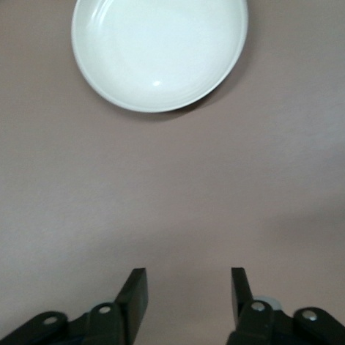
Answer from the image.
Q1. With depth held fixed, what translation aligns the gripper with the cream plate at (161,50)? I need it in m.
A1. left: 0.04, up: 0.19

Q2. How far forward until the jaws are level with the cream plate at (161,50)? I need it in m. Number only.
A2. 0.20

